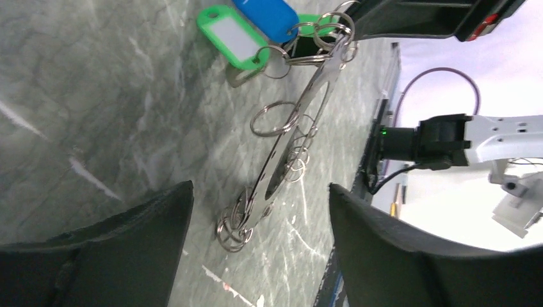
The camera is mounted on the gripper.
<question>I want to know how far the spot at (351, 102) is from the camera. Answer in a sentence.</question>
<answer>From the lens, the spot at (351, 102) is about 390 millimeters away.</answer>
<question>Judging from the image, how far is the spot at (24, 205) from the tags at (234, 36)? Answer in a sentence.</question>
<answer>Taking depth into account, the spot at (24, 205) and the tags at (234, 36) are 124 millimeters apart.</answer>
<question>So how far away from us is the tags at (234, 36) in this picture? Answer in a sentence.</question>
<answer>Along the camera's viewing axis, the tags at (234, 36) is 157 millimeters out.</answer>
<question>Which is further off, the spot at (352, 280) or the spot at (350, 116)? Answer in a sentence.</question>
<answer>Between the spot at (350, 116) and the spot at (352, 280), the one that lies farther from the camera is the spot at (350, 116).</answer>
